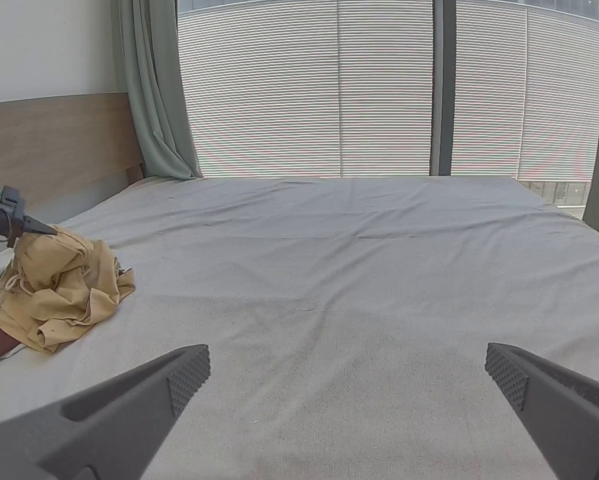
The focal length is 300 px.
From where the camera is, is point (550,220) the more distant one compared to point (499,99)? Answer yes or no.
no
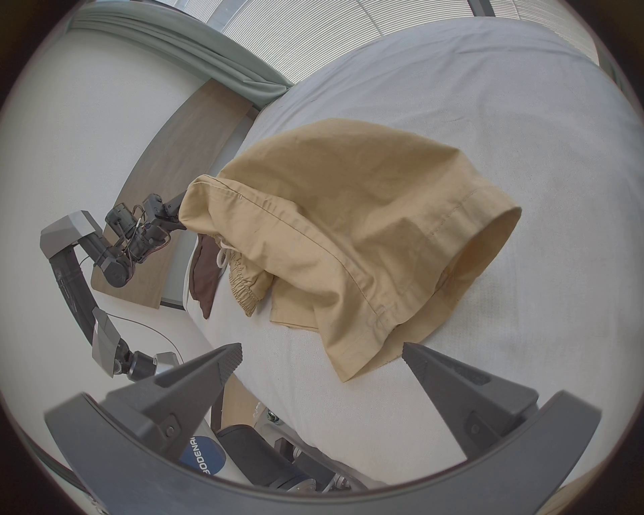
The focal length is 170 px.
From where the camera is, is point (424,195) the more distant one compared to point (269,365)? Answer yes or no.
no
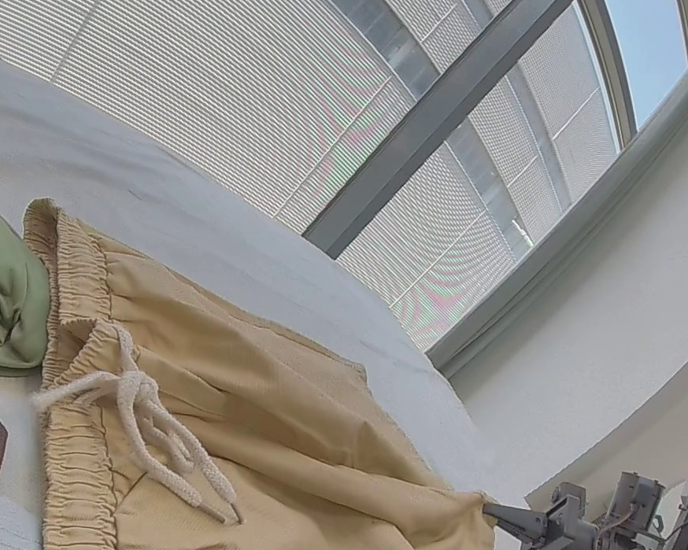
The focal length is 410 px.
From where the camera is, is point (107,212) the more distant one compared to point (157,290)? Answer yes or no.
yes
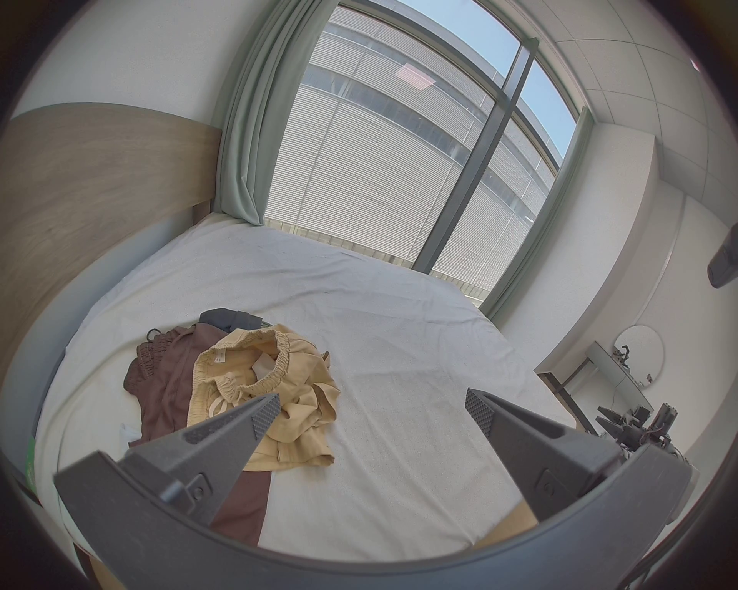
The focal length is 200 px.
From where the camera is, is point (401,161) the more distant one compared to point (482,368)? Answer yes or no.
yes
